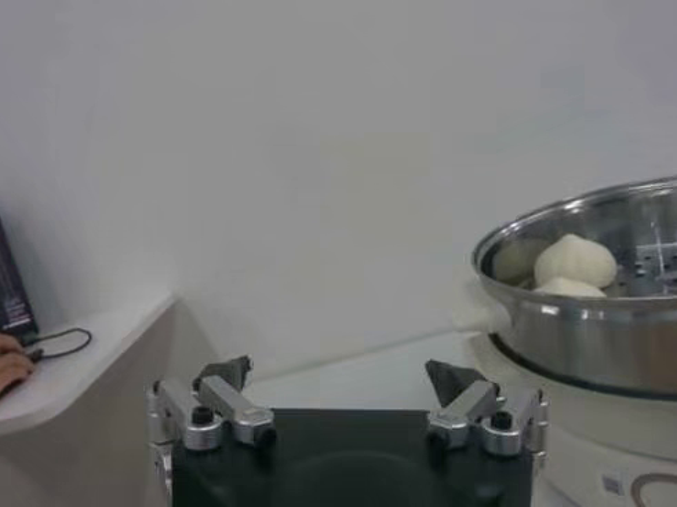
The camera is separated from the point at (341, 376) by 740 millimeters.
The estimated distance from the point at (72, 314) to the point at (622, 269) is 851 millimeters.
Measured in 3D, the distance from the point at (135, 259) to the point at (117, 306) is 94 millimeters.
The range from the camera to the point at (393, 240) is 742 millimeters.
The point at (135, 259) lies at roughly 771 millimeters from the camera.
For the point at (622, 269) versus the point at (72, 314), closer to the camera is the point at (622, 269).
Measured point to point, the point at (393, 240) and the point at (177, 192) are 364 millimeters apart.
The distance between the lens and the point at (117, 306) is 788 millimeters.
